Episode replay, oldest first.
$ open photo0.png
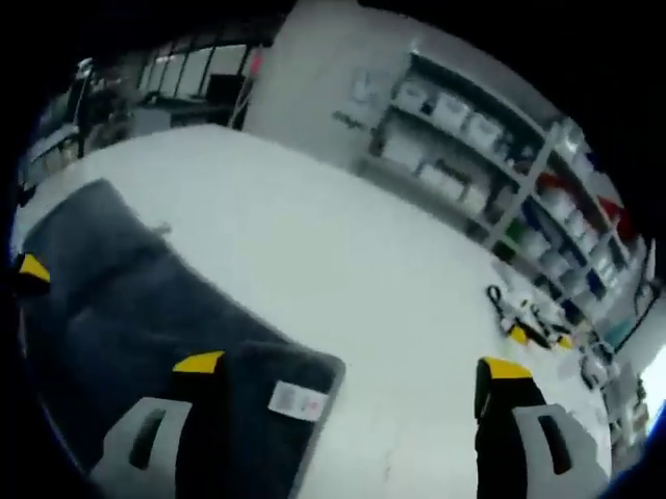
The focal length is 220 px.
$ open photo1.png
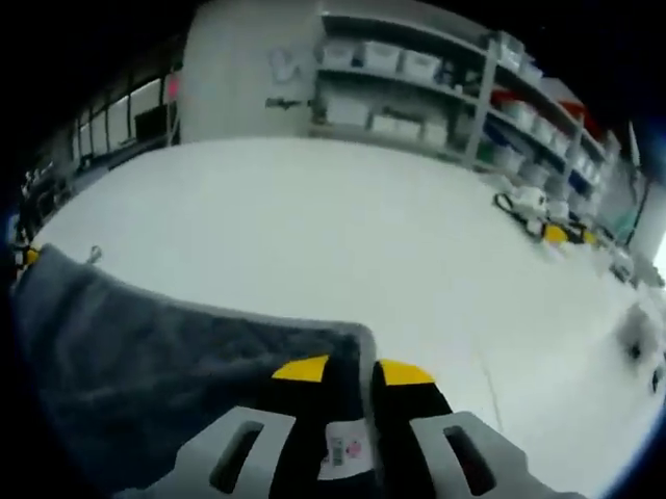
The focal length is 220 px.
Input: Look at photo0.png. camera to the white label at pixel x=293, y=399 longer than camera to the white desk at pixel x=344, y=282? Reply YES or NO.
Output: NO
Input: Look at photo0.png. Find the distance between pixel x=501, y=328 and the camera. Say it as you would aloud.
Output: Forty-three centimetres
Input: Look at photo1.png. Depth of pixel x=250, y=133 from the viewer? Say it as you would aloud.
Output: Two hundred eight centimetres
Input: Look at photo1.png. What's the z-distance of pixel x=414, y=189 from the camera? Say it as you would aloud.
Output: Thirty-nine centimetres
